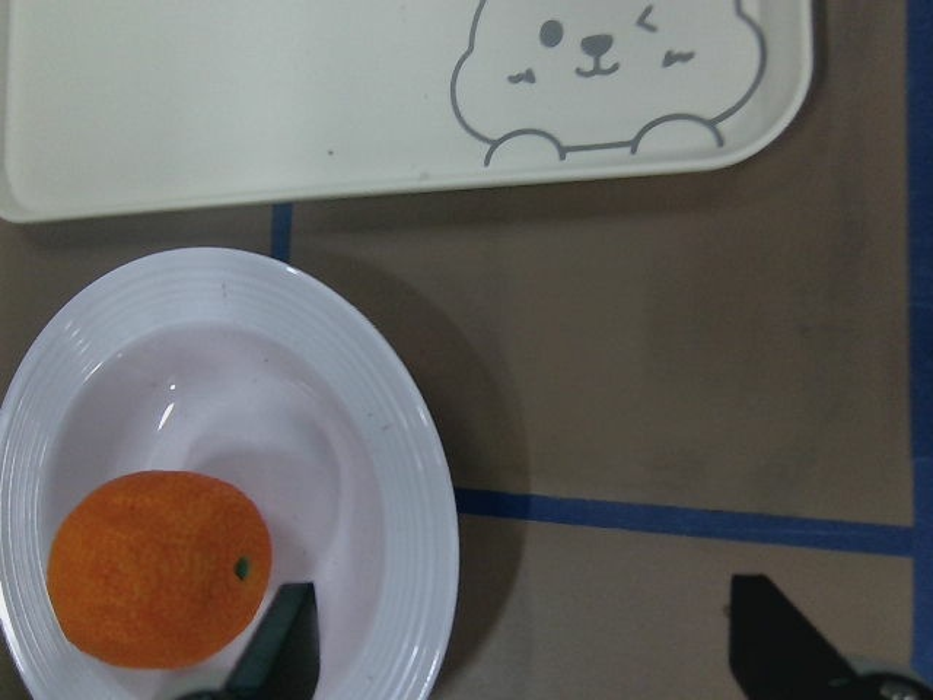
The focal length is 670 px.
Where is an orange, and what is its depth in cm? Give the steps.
Location: (158, 568)
Opposite edges: (159, 471), (159, 668)
Span in the image = 668 - 471 = 197 px
True span ≈ 6.8 cm
Depth = focal length × true span / span in the image = 670 × 6.8 / 197 = 23.1 cm
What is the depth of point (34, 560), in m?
0.296
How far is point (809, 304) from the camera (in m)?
0.227
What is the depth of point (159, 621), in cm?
22.7
